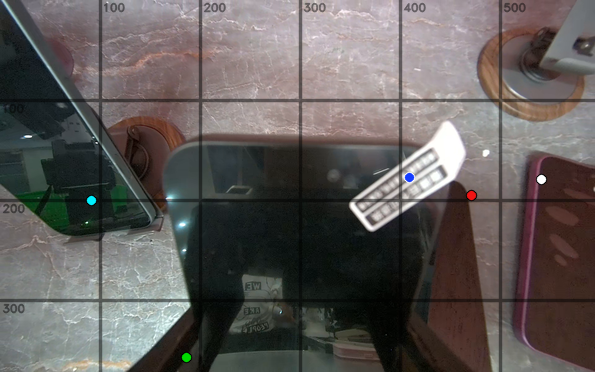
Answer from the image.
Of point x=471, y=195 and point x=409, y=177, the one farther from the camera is point x=471, y=195.
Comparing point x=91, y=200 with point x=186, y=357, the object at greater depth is point x=91, y=200.
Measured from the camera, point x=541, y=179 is 18 centimeters away.
